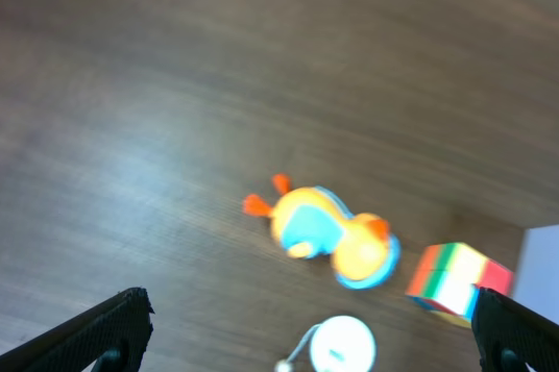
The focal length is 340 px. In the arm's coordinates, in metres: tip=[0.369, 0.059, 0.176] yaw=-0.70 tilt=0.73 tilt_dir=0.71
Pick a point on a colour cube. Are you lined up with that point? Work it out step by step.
Colour cube: at (455, 271)
Going straight down, the gripper lands at: (276, 285)
Error right in the image ≈ 0.130 m
Error up in the image ≈ 0.012 m
Image right, in the arm's axes = (cos(yaw), sin(yaw)) = (cos(-0.70), sin(-0.70)) = (0.765, -0.644)
Image up, in the arm's axes = (-sin(yaw), cos(yaw)) = (0.644, 0.765)
Move = error right * image right + error up * image up = 0.130 * (0.765, -0.644) + 0.012 * (0.644, 0.765) = (0.107, -0.075) m
Goal = tip + move = (0.369, 0.059) + (0.107, -0.075) = (0.476, -0.016) m
Length of the move = sqrt(0.107^2 + (-0.075)^2) = 0.131 m
Lined up (within 0.02 m)? 0.131 >= 0.02, so no
